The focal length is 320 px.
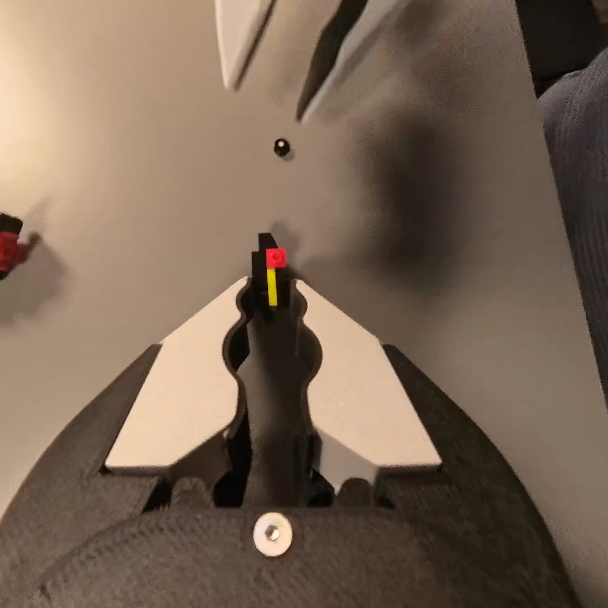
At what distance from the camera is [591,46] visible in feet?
1.230

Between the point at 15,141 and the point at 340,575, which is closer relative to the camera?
the point at 340,575

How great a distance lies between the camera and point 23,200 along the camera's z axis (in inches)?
5.31

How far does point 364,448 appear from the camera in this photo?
0.067 m

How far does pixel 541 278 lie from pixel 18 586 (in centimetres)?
23.3

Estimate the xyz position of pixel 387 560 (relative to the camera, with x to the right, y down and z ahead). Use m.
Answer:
(0.012, 0.038, 0.047)

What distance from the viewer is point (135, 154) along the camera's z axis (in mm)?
149

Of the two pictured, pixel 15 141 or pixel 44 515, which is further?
pixel 15 141

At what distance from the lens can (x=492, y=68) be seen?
0.202 meters

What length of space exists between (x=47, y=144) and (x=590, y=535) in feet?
1.079

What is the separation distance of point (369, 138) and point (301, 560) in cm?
18.5

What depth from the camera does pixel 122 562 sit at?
0.142ft

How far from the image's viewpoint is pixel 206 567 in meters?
0.044

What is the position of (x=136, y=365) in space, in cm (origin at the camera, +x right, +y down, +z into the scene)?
(-4.6, 1.7, 8.3)

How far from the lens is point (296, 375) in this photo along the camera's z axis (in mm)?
152

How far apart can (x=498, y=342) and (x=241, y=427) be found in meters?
0.158

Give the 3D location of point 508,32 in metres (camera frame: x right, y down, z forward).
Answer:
(0.118, -0.159, 0.208)

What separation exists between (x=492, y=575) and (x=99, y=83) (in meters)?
0.217

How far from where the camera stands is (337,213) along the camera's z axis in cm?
16.9

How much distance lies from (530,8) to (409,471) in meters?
0.498
